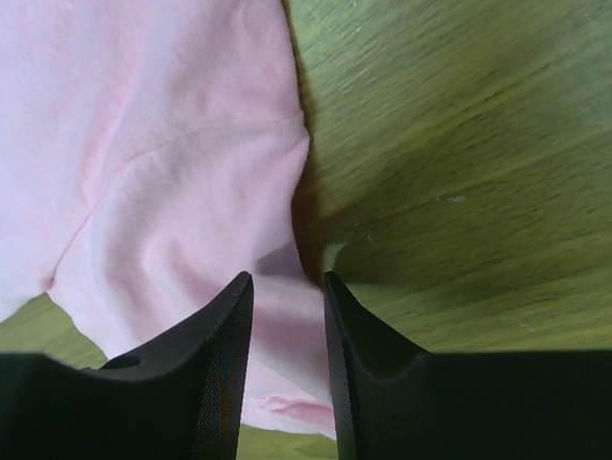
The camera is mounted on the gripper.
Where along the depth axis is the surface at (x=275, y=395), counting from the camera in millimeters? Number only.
199
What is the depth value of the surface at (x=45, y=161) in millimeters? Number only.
184
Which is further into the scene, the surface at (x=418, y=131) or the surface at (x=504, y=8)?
surface at (x=418, y=131)
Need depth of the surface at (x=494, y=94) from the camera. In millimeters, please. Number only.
99
